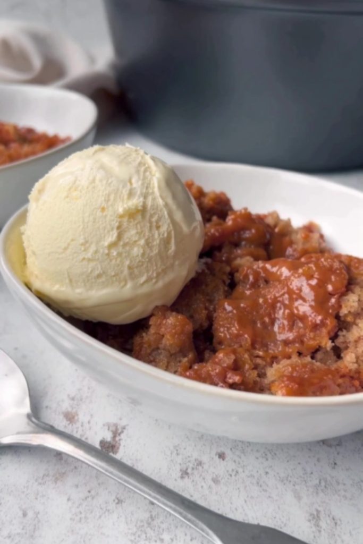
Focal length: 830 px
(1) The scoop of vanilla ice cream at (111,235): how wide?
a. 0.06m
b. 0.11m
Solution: a.
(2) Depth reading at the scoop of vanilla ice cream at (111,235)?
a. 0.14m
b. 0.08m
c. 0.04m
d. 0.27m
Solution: d.
